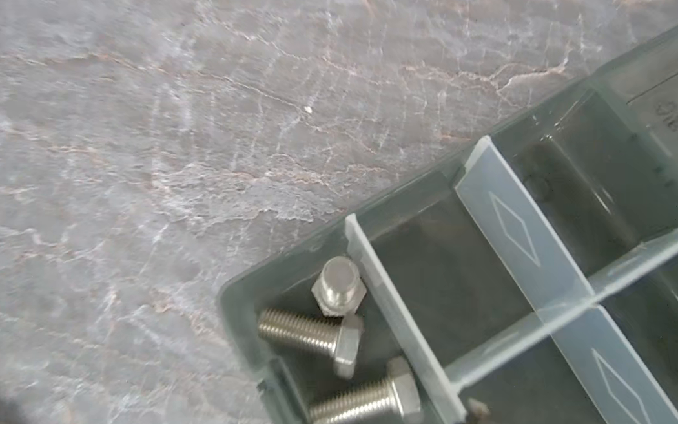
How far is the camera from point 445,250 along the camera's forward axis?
0.24 metres

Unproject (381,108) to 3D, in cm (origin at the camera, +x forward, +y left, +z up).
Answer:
(26.4, -2.3, 5.7)

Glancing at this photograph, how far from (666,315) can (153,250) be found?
26.2 centimetres

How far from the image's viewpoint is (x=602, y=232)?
0.803 feet

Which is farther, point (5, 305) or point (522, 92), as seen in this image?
point (522, 92)

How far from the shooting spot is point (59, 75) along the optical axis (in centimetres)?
26.5

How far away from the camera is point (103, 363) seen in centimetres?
21.7

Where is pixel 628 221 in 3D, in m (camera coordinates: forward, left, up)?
(0.241, -0.143, -0.004)

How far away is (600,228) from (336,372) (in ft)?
0.51

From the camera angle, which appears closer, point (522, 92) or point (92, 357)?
point (92, 357)

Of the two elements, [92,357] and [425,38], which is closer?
[92,357]

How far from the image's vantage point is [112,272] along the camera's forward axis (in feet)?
0.76

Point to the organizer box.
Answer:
(392, 205)

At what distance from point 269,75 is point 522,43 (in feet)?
0.50

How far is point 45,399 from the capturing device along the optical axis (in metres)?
0.21

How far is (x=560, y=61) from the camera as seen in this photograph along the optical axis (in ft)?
0.91

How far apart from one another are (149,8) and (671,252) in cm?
30.7

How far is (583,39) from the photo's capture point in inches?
11.13
